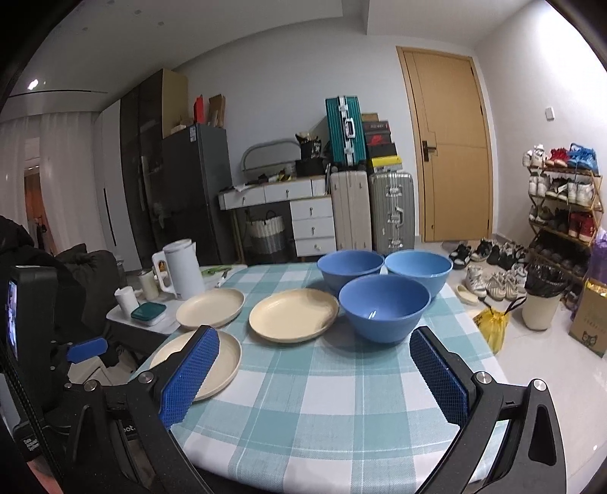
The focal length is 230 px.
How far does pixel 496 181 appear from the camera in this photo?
1.863m

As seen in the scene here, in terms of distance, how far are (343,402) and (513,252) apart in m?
2.062

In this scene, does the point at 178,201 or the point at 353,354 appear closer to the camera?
the point at 353,354

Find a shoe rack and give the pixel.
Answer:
(565, 198)

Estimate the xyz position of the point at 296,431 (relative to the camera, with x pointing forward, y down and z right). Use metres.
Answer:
(0.250, 0.224, -0.023)

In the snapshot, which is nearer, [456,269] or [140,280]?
[140,280]

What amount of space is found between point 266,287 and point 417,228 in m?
2.009

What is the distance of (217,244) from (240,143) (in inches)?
43.21

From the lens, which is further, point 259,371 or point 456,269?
point 456,269

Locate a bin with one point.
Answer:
(541, 300)

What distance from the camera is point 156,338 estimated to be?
0.641m

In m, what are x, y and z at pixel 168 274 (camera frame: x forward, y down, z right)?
(0.814, 0.045, -0.592)

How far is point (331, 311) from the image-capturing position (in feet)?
1.673

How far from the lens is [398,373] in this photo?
12.78 inches

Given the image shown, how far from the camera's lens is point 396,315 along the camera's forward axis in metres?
0.452

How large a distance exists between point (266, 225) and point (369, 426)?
183.3 cm

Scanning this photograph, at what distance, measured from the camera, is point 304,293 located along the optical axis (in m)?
0.581

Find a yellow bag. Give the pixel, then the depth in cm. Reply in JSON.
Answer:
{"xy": [493, 323], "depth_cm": 70.3}

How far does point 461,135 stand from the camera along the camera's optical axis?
1.787 metres

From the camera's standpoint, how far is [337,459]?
0.204 m
